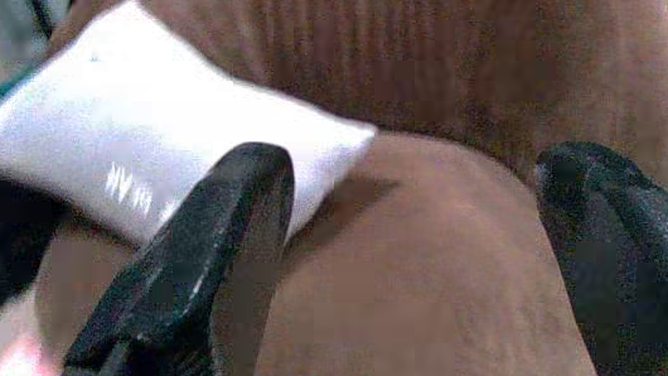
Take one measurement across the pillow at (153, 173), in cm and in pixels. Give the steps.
Actual size ~ 21.9 cm
Opposite edges: (120, 234), (212, 65)
Apparent size = sqrt((212 - 120)**2 + (234 - 65)**2) = 192 px
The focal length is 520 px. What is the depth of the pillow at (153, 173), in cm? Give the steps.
Distance = focal length * actual size / apparent size = 520 * 21.9 / 192 = 59.3 cm
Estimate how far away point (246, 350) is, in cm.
7.4
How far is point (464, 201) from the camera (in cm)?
64.5
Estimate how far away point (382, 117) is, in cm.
82.2
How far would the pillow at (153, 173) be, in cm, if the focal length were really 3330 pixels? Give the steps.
Distance = focal length * actual size / apparent size = 3330 * 21.9 / 192 = 379.8 cm
